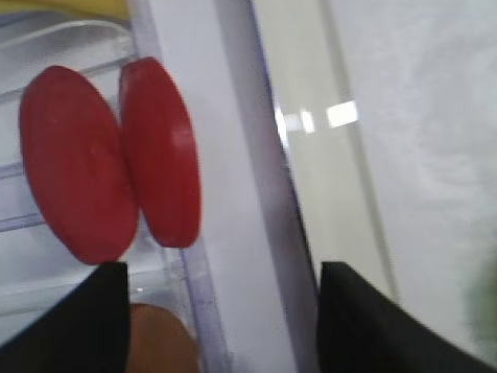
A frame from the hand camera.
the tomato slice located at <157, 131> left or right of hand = left
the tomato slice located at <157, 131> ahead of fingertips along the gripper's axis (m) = 0.081
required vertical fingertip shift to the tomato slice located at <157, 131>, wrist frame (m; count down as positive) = -0.018
